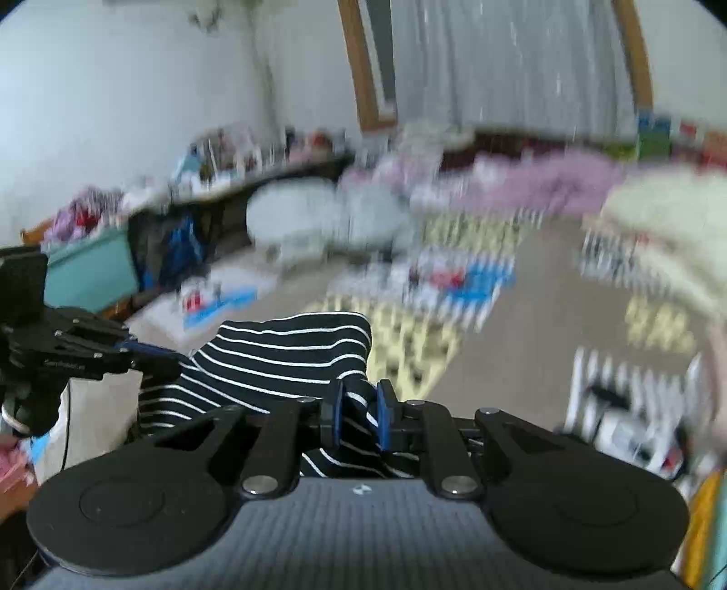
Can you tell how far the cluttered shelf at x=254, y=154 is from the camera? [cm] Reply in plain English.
Around 179.3 cm.
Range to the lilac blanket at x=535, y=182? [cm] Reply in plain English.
100.7 cm or so.
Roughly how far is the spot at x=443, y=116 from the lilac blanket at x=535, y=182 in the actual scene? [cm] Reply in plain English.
Around 61.5 cm, point to point.
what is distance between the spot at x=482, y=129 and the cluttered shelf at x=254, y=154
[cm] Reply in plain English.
127.6 cm or so.
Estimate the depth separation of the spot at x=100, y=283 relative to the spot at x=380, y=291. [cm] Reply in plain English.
38.9 cm behind.
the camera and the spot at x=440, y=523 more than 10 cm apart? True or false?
False.
